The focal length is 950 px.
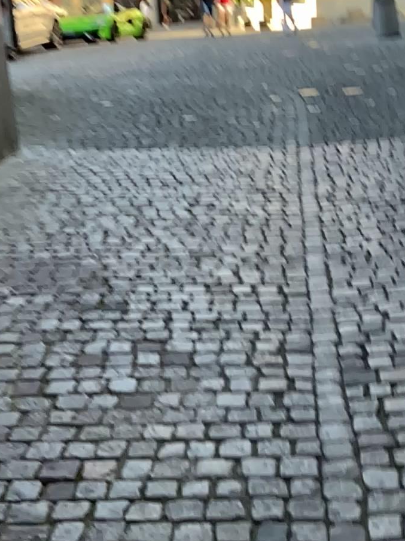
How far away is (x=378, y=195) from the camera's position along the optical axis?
4.79 meters

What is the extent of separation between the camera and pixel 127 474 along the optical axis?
98.1 inches

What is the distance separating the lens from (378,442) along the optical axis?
8.28ft

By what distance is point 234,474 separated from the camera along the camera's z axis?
245 centimetres

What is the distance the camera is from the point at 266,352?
3.14m

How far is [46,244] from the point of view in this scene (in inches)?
173

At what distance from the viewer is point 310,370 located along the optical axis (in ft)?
9.78

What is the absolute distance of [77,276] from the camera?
13.0 feet
